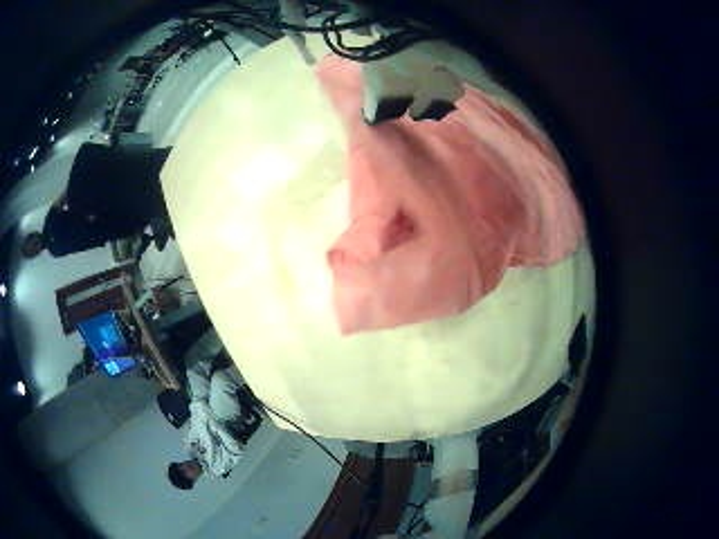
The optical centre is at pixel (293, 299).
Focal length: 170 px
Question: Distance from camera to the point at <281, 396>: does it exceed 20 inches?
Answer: no

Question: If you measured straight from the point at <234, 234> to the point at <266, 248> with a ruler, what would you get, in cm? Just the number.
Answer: 6.4

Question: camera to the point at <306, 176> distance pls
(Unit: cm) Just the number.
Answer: 16.1

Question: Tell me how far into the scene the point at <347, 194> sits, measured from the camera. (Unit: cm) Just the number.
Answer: 14.7

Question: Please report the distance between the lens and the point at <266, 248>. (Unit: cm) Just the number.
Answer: 21.9

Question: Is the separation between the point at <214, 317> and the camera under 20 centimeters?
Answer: no

